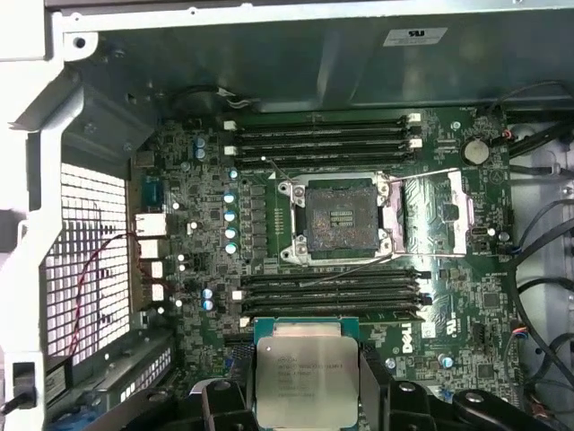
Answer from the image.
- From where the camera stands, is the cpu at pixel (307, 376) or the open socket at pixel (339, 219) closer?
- The cpu
